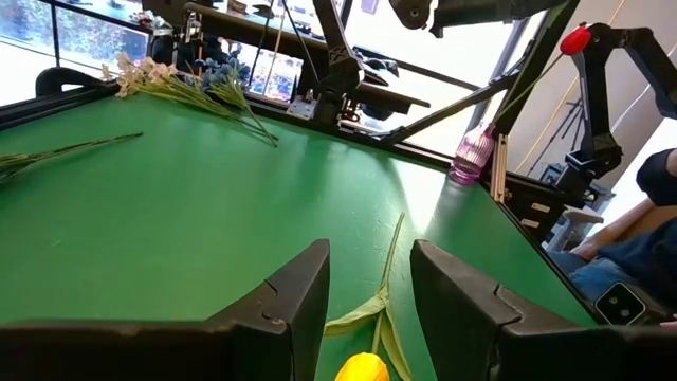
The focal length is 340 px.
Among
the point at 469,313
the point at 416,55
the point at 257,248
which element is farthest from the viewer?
the point at 416,55

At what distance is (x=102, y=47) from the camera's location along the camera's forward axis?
222.7 cm

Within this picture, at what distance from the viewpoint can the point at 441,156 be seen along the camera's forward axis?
2.596ft

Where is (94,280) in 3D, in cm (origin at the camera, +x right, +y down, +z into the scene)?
(-19.1, 6.8, 26.2)

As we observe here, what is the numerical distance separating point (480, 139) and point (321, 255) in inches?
27.40

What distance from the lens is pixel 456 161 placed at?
73.7cm

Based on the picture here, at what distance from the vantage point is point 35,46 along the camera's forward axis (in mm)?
2237

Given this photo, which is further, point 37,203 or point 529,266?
point 529,266

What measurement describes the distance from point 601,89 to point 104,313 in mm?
923

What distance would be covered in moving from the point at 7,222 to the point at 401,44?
296.1cm

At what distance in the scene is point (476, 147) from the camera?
707 mm

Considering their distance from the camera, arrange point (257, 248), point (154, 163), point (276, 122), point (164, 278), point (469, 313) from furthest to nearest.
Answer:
point (276, 122) → point (154, 163) → point (257, 248) → point (164, 278) → point (469, 313)

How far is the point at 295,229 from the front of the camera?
0.40m

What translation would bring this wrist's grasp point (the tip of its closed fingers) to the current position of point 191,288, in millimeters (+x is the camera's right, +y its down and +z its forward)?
(-135, 60, 174)

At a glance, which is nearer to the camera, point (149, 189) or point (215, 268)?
point (215, 268)

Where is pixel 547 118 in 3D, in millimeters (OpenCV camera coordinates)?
(1906, -699, 3142)

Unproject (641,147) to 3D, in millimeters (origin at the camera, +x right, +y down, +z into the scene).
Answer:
(2543, -389, 2868)

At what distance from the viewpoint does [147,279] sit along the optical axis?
0.911 ft

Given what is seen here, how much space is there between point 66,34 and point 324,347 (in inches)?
111.23

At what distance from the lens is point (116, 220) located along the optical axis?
0.33 metres

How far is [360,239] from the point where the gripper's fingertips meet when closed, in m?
0.32

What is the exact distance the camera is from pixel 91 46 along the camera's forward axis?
221.9 centimetres

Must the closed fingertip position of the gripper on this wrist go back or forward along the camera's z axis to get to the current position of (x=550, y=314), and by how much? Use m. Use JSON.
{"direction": "back", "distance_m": 0.050}

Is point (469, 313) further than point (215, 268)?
No

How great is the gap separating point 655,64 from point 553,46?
0.723 feet

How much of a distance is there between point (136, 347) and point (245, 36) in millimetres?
1123

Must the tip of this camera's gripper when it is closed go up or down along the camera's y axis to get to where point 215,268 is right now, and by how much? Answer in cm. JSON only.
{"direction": "down", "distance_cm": 4.9}
